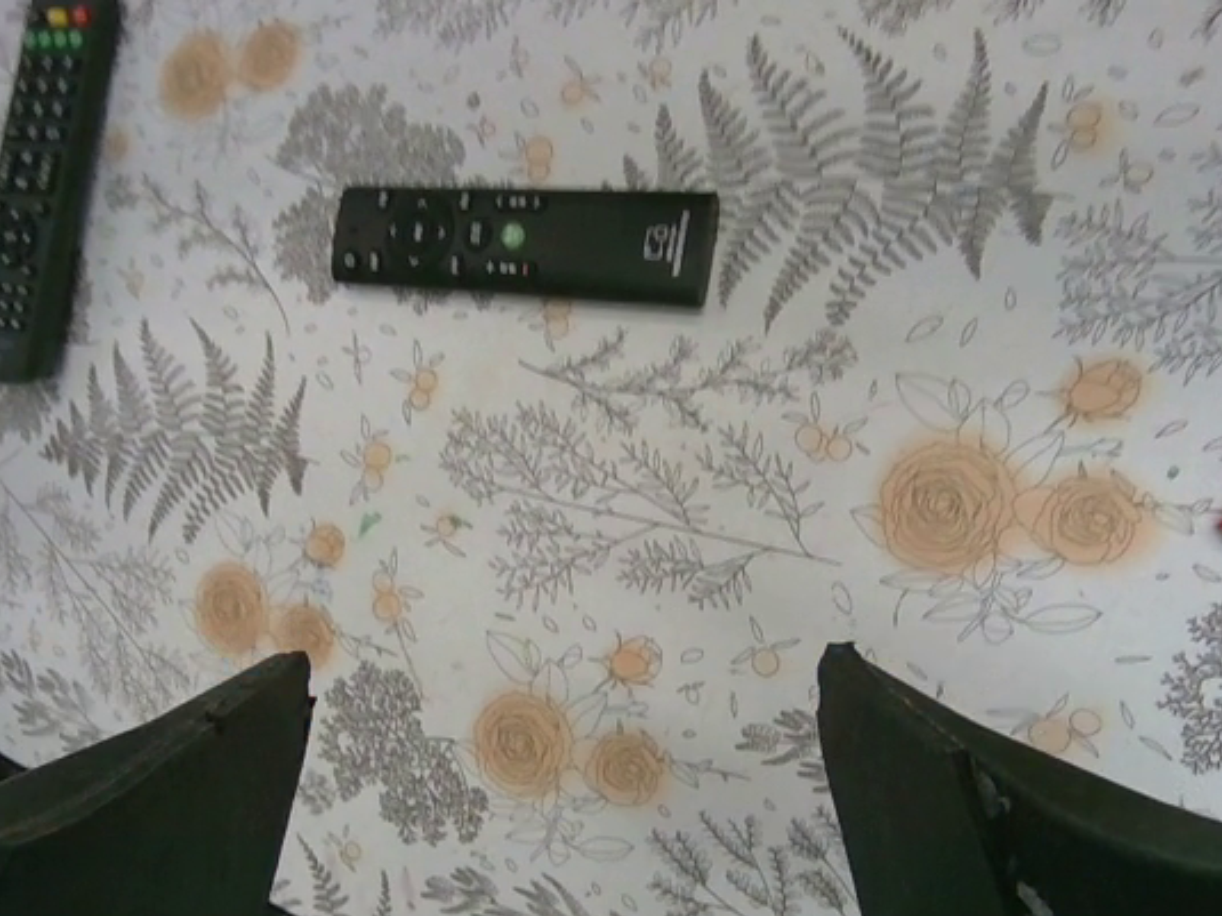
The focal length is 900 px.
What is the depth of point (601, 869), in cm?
32.7
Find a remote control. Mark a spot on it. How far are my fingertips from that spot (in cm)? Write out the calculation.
Where the fingertips would meet: pixel (563, 674), depth ≈ 14.9 cm
Remote control: pixel (608, 245), depth ≈ 31.1 cm
Forward = object depth - fingertip depth = 31.1 - 14.9 = 16.2 cm
Right of the fingertips ≈ 1.4 cm
Down from the fingertips ≈ -12.7 cm
Distance = sqrt(forward^2 + right^2 + down^2) = sqrt(16.2^2 + 1.4^2 + (-12.7)^2) = 20.6 cm
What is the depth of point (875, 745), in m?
0.12
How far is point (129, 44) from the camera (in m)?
0.41
